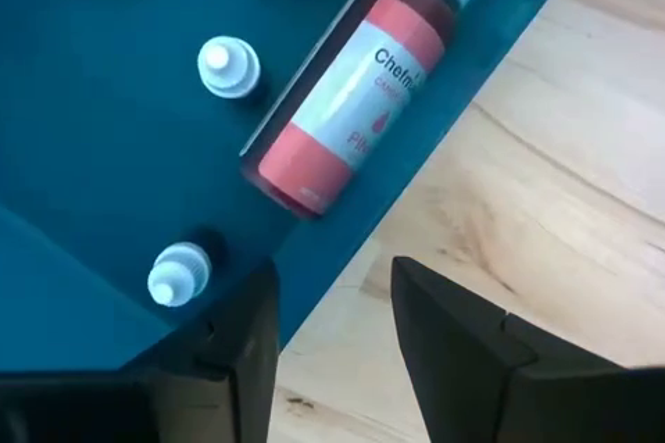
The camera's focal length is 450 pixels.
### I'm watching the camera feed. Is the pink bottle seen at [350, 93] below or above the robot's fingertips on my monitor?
above

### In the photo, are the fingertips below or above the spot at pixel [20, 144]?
below

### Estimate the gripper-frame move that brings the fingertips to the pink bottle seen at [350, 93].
right by 0.007 meters; up by 0.037 meters; forward by 0.041 meters

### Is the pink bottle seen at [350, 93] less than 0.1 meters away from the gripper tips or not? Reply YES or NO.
YES

